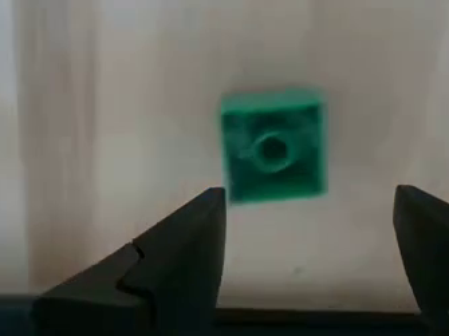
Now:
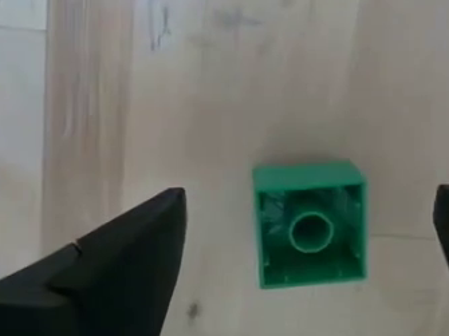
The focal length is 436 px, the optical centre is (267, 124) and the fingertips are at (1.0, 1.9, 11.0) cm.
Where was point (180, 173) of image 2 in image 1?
[154, 104]
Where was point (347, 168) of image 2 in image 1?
[304, 92]
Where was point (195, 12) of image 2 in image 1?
out of view
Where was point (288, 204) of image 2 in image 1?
[253, 128]
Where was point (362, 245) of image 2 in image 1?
[320, 163]
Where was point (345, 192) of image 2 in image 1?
[303, 114]
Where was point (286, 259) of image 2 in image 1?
[250, 179]
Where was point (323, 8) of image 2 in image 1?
out of view
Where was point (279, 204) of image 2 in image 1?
[244, 128]
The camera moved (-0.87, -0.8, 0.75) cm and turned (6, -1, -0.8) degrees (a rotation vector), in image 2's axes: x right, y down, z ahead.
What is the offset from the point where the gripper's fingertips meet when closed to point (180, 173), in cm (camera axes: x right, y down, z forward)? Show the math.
Match in image 1: (154, 104)
Lens distortion: small
With the camera's turn undone = (154, 104) rotated by (-6, 1, 0.8) degrees = (162, 148)
Disparity in y = 148 - 173 = -25 px
Pixels from centre = 148 - 124 = 24 px
Depth = (focal length * move down - pixels from centre * move ahead) / disparity = (436 * (-0.8) - 24 * 0.75) / (-25) = (-348.8 - 18) / (-25) = -366.8 / (-25) = 14.7 cm
Right of the camera = (x - centre x) * depth / focal length = (180 - 267) * 14.7 / 436 = -2.9 cm
Down from the camera = (y - centre y) * depth / focal length = (173 - 124) * 14.7 / 436 = 1.7 cm
Offset = (right, down, depth) - fingertips = (-2.9, 1.7, 14.7) - (1.0, 1.9, 11.0) = (-3.9, -0.2, 3.7) cm
If I closed now, would that point be between the fingertips? no
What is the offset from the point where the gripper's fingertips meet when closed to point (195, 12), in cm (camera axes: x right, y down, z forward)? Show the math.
Match in image 1: out of view, so can't triangulate
Depth ~ 12.7 cm
Right of the camera = (x - centre x) * depth / focal length = (195 - 267) * 12.7 / 436 = -2.1 cm
Down from the camera = (y - centre y) * depth / focal length = (12 - 124) * 12.7 / 436 = -3.3 cm
Offset = (right, down, depth) - fingertips = (-2.1, -3.3, 12.7) - (1.0, 1.9, 11.0) = (-3.1, -5.2, 1.7) cm
If I closed now, would that point be between the fingertips? no
